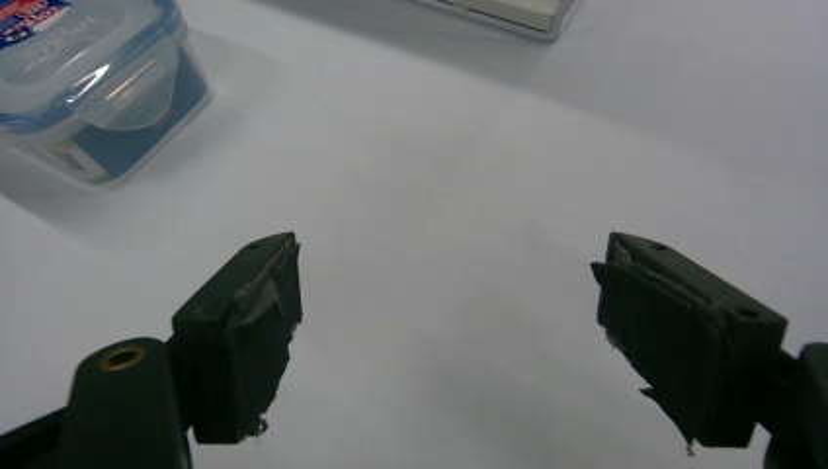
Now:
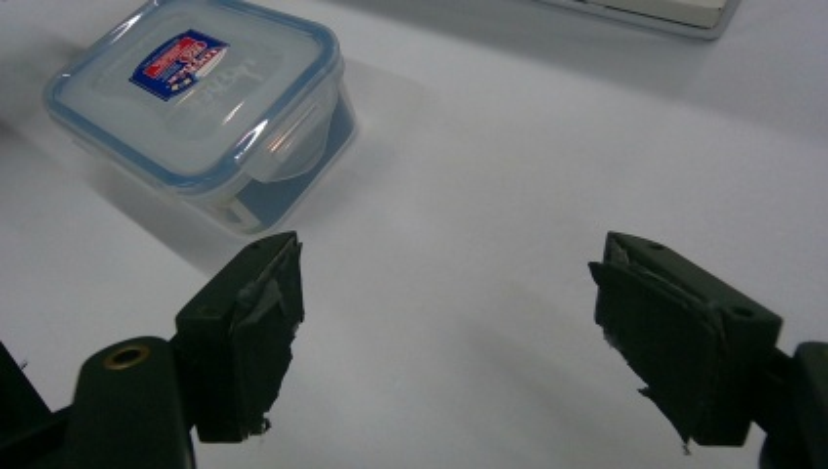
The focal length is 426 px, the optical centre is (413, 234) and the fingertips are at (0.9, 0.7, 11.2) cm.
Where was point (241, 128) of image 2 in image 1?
[75, 76]
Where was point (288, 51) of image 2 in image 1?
[128, 13]
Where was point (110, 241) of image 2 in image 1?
out of view
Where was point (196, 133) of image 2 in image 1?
[27, 79]
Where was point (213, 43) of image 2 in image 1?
[55, 3]
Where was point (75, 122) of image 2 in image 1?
out of view
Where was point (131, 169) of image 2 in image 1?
out of view
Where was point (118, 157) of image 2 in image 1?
out of view
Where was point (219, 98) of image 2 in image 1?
[56, 50]
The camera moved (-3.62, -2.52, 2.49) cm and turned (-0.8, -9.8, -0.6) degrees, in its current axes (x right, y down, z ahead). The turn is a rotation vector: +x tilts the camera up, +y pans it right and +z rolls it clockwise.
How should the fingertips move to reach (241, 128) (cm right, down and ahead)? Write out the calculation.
In image 1: (75, 76)
Lens distortion: small
With the camera's turn undone = (75, 76) rotated by (0.8, 9.8, 0.6) degrees = (181, 84)
Shift in x = 181 - 241 = -60 px
Pixels from centre = 181 - 413 = -232 px
Depth = (focal length · move right - pixels from centre · move ahead) / shift = (426 · (-3.62) - (-232) · 2.49) / (-60) = (-1542.12 - (-577.68)) / (-60) = -964.44 / (-60) = 16.1 cm
Right of the camera = (x - centre x) · depth / focal length = (241 - 413) · 16.1 / 426 = -6.5 cm
Down from the camera = (y - centre y) · depth / focal length = (128 - 234) · 16.1 / 426 = -4.0 cm
Offset = (right, down, depth) - fingertips = (-6.5, -4.0, 16.1) - (0.9, 0.7, 11.2) = (-7.4, -4.7, 4.9) cm
Would closing now pinch that exact spot? no
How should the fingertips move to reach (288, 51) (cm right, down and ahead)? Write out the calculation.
In image 1: (128, 13)
Lens distortion: small
With the camera's turn undone = (128, 13) rotated by (0.8, 9.8, 0.6) degrees = (224, 23)
Shift in x = 224 - 288 = -64 px
Pixels from centre = 224 - 413 = -189 px
Depth = (focal length · move right - pixels from centre · move ahead) / shift = (426 · (-3.62) - (-189) · 2.49) / (-64) = (-1542.12 - (-470.61)) / (-64) = -1071.51 / (-64) = 16.7 cm
Right of the camera = (x - centre x) · depth / focal length = (288 - 413) · 16.7 / 426 = -4.9 cm
Down from the camera = (y - centre y) · depth / focal length = (51 - 234) · 16.7 / 426 = -7.2 cm
Offset = (right, down, depth) - fingertips = (-4.9, -7.2, 16.7) - (0.9, 0.7, 11.2) = (-5.8, -7.9, 5.5) cm
Would closing now pinch that exact spot? no
